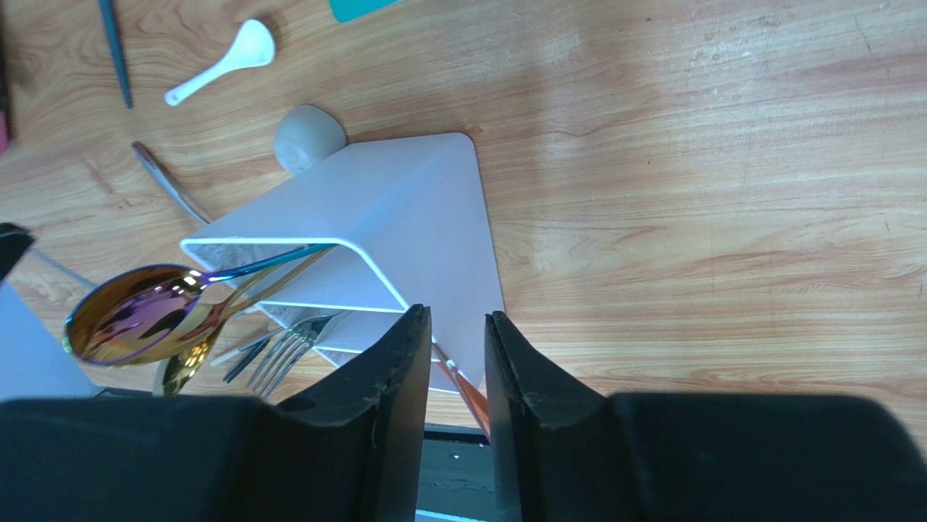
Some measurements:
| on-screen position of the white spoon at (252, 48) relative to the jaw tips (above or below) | above |
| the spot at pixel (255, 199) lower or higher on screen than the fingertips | higher |
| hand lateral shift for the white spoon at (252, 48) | 5.0 inches left |
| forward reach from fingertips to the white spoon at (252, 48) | 7.9 inches |
